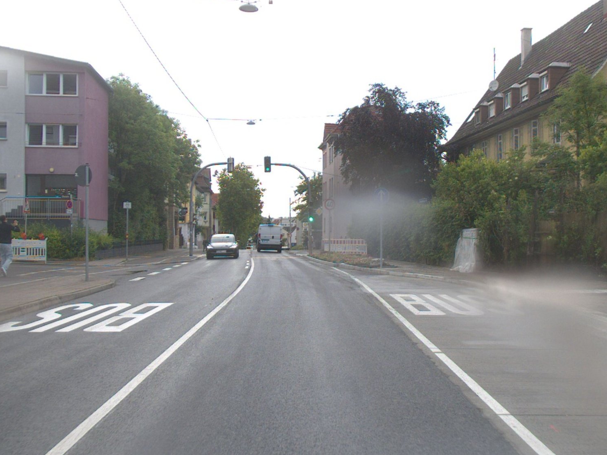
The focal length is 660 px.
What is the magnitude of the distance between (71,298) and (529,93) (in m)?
29.2

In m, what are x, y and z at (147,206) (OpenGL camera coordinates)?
(-11.73, 1.53, -49.89)

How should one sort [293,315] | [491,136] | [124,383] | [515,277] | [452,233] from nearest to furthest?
[124,383] → [293,315] → [515,277] → [452,233] → [491,136]

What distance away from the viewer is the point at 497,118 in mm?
40677

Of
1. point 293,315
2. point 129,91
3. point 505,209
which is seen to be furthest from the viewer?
point 129,91

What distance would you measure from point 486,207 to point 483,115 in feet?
73.7

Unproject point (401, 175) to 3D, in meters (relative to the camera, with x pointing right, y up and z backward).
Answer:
(6.26, 3.14, -41.95)

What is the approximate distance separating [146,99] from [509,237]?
31.2 m

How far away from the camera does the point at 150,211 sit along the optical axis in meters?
54.5

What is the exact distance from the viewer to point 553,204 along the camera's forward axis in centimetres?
2049

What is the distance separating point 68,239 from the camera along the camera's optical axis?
3364 cm

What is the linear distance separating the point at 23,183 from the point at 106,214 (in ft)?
21.1

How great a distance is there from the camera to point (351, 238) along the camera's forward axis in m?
50.2

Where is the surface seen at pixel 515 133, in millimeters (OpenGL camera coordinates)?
(11856, 5024, -36612)

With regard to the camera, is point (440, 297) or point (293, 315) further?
point (440, 297)

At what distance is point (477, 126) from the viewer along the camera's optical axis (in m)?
44.6

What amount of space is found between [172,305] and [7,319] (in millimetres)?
3221

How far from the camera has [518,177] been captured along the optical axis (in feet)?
79.0

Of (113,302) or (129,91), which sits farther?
(129,91)

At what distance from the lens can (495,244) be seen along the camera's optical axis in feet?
76.1

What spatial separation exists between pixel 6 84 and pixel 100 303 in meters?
27.0

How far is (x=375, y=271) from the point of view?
2498cm

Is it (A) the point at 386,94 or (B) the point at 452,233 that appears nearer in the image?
(B) the point at 452,233
